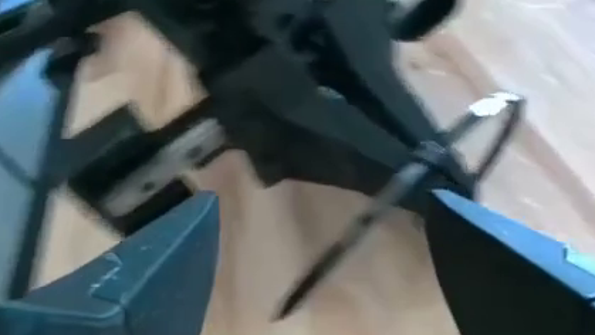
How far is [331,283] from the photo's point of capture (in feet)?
0.67

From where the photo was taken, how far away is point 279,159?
0.18 meters

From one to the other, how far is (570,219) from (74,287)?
0.624 feet

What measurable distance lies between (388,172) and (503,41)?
165 mm

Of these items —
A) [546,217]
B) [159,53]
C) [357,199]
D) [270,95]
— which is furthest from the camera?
[159,53]

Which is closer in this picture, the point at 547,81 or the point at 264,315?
the point at 264,315

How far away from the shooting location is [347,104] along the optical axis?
14.8 centimetres

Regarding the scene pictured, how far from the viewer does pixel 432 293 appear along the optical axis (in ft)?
0.62

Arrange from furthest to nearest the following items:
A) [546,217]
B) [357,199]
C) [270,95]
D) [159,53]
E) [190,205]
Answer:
[159,53]
[357,199]
[546,217]
[270,95]
[190,205]

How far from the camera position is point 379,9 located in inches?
6.19

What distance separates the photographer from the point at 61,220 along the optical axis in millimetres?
279

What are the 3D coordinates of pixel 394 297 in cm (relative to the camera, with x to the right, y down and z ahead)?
(3.9, 5.3, 19.3)

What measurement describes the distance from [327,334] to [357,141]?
0.09 metres

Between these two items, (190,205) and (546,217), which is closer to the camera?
(190,205)

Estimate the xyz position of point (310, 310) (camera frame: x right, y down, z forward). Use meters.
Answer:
(0.005, 0.060, 0.200)

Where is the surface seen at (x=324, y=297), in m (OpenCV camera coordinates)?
(0.011, 0.055, 0.202)

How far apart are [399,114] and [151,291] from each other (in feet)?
0.34

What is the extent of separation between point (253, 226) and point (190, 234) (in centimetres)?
15.5

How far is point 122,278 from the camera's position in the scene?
2.50 inches

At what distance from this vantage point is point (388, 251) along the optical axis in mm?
206

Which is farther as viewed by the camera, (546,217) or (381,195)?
(546,217)

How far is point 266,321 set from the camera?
20.3cm

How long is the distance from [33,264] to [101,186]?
0.14 m
